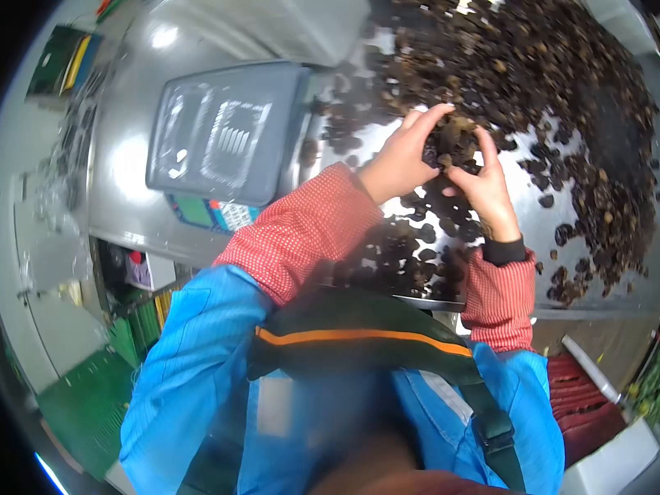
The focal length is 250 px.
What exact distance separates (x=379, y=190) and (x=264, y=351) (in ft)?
0.68

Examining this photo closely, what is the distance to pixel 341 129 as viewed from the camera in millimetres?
435

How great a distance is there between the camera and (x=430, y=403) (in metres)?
0.16

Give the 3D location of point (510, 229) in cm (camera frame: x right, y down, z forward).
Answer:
(22.0, -2.2, 25.3)

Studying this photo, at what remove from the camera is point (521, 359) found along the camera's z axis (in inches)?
8.94

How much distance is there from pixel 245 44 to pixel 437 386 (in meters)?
0.58

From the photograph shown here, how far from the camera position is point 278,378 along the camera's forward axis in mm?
160

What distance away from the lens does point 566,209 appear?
356 millimetres

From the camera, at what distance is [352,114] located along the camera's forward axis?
43.3 centimetres

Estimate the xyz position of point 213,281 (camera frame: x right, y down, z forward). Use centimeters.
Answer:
(-12.3, 3.5, 24.5)

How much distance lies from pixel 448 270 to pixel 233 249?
39.2cm

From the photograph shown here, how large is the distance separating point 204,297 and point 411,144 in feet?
0.92

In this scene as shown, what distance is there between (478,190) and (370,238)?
0.24 m

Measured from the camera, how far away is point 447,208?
437mm

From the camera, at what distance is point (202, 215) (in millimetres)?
485

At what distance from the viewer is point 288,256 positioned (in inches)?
11.22

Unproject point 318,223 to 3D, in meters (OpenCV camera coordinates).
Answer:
(-0.013, -0.027, 0.284)

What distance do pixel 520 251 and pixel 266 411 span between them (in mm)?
329
